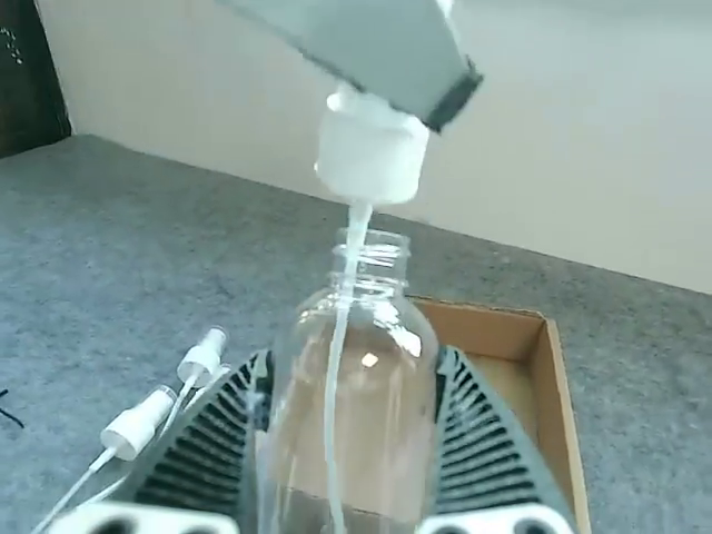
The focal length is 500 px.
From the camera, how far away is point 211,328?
371 mm

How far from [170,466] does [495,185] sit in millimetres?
431

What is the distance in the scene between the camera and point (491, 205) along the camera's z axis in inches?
18.93

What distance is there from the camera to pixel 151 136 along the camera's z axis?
25.48 inches

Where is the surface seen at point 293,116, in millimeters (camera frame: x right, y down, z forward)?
(-80, -162, 536)

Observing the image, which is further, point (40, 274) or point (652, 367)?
point (40, 274)

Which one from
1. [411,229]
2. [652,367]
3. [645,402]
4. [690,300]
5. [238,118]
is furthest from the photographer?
[238,118]

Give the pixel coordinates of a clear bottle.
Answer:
[350, 427]

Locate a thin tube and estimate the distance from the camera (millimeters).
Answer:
[339,335], 110 millimeters

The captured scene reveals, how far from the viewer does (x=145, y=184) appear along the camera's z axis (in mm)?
580

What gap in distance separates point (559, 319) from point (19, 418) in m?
0.373

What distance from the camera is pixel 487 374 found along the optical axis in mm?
338

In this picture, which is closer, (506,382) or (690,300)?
(506,382)

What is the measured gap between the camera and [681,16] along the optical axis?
0.349 meters

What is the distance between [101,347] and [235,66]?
1.093 ft

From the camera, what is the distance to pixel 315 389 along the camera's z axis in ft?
0.359

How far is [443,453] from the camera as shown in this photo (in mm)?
92

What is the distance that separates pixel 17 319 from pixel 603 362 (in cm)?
42.9

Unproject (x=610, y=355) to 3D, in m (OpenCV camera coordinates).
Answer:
(0.174, 0.063, 0.362)
